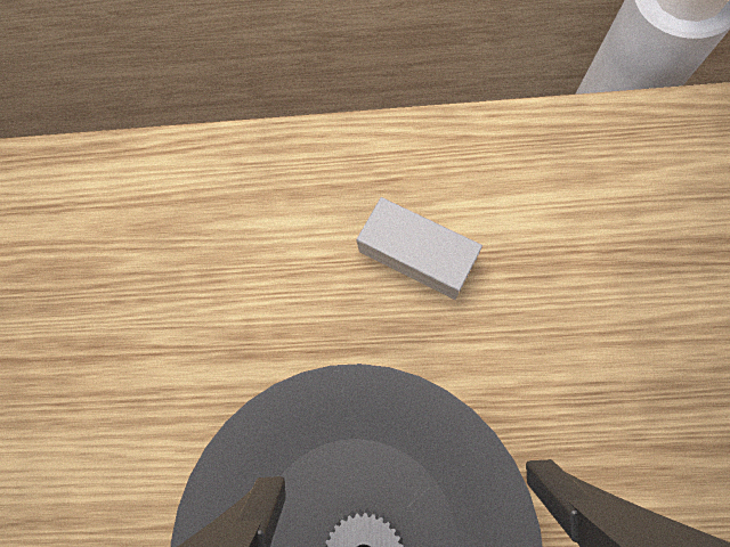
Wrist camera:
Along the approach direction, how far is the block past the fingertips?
23.4 cm
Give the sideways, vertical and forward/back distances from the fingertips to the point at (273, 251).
Left by 8.4 cm, up by 7.9 cm, forward by 27.5 cm
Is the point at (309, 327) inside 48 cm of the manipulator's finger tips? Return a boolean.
True
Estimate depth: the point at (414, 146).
44.5 cm
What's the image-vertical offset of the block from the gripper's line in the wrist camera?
Up by 8.0 cm
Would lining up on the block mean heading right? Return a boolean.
True
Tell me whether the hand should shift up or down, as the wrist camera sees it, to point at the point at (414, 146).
Up
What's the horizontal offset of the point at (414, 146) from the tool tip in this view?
Right by 3.3 cm
